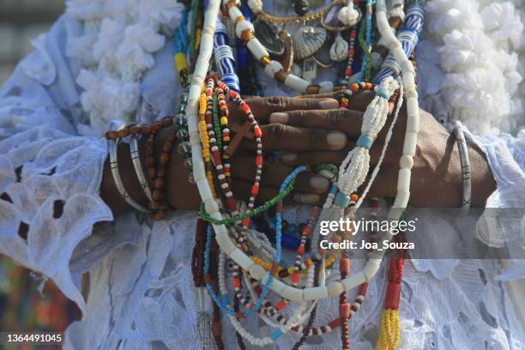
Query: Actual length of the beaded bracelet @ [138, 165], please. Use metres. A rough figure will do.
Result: I'd guess 0.07 m.
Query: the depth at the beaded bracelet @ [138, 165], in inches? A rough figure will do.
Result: Depth: 34 in.
